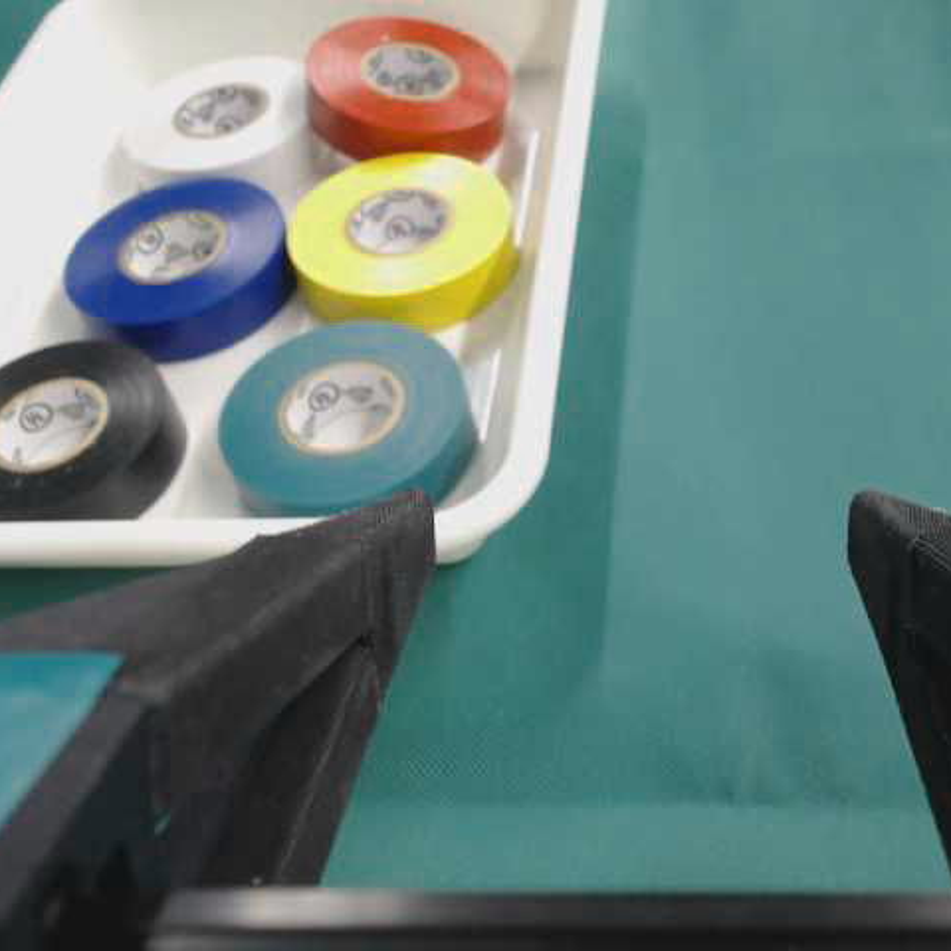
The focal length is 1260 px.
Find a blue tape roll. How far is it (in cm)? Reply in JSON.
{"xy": [185, 268], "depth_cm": 41.9}
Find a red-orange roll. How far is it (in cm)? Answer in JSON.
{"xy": [397, 84], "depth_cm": 45.6}
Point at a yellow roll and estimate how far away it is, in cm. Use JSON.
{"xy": [405, 236], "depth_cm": 42.6}
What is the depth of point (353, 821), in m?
0.303
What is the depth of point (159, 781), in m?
0.095
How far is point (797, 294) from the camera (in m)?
0.411
